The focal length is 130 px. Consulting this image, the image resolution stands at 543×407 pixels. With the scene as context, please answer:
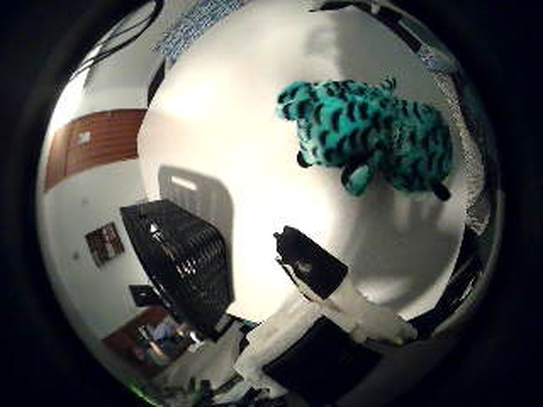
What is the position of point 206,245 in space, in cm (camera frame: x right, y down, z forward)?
(-10.5, 7.5, 19.1)

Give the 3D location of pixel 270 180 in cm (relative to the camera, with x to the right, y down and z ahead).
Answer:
(0.2, -2.5, 15.9)

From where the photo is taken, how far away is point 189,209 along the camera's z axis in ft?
0.846

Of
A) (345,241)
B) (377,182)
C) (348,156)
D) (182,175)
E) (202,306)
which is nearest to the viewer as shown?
(348,156)

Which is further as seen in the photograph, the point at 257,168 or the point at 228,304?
the point at 228,304

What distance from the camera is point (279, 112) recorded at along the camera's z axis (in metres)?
0.072

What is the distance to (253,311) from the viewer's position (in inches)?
11.05

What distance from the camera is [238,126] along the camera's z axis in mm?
157

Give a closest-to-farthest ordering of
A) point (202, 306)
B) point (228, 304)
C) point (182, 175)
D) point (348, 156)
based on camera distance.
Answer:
point (348, 156), point (202, 306), point (182, 175), point (228, 304)

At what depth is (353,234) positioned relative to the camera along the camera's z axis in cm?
13.1

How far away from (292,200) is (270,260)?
109mm

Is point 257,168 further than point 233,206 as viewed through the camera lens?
No

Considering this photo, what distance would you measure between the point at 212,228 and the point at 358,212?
23.2 cm

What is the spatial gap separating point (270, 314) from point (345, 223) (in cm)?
30.2

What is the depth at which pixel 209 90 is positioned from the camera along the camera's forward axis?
15.9 cm

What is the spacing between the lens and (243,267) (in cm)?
23.1

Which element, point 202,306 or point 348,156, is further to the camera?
point 202,306

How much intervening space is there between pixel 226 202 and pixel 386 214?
22.0 cm

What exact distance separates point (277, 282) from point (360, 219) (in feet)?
0.572

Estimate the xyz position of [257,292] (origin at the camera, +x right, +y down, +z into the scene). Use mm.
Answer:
(-27, 203, 241)

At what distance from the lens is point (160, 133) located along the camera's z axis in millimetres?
254

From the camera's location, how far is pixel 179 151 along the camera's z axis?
0.228 meters

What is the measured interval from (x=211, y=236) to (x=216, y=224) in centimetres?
2.7
